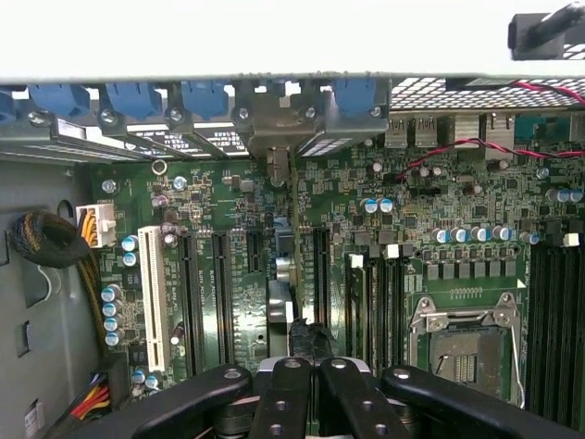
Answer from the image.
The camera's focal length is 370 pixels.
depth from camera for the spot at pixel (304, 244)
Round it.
23 cm, roughly.
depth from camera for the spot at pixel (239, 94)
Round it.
11 cm, roughly.
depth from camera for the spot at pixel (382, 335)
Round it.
23 cm, roughly.
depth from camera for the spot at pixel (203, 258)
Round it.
22 cm, roughly.
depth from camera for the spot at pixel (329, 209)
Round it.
23 cm, roughly.
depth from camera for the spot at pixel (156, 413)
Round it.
8 cm, roughly.
